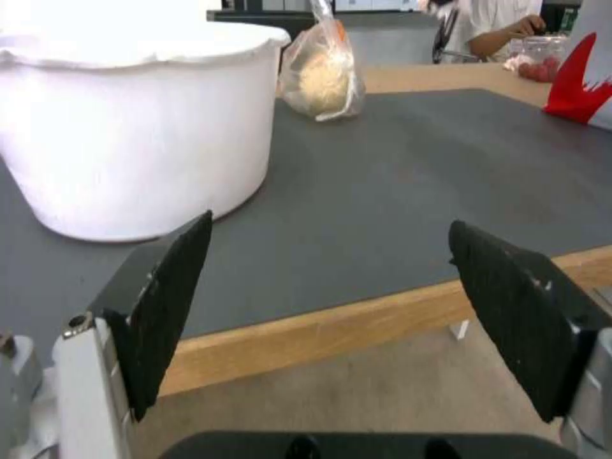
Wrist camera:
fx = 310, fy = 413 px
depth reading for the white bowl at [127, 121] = 161 millimeters
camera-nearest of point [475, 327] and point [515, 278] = point [515, 278]
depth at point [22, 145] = 171 millimeters
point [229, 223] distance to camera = 224 millimeters
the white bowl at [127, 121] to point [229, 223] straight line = 84 millimeters
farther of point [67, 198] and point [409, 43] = point [409, 43]
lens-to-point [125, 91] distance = 153 millimeters
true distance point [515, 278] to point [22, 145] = 239 millimeters
